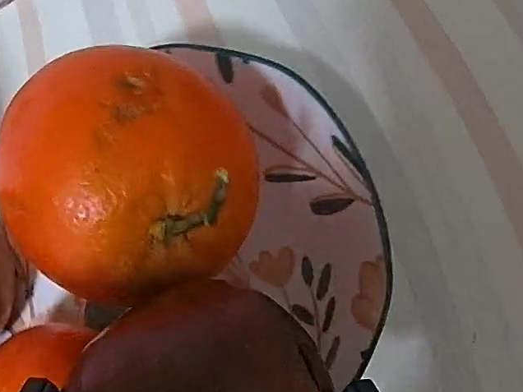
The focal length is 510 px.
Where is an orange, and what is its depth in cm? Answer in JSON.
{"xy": [126, 162], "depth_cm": 11.2}
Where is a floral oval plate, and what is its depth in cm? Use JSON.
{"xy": [313, 251], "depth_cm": 16.1}
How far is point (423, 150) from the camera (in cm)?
16.3
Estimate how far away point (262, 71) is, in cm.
16.0
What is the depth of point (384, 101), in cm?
17.1
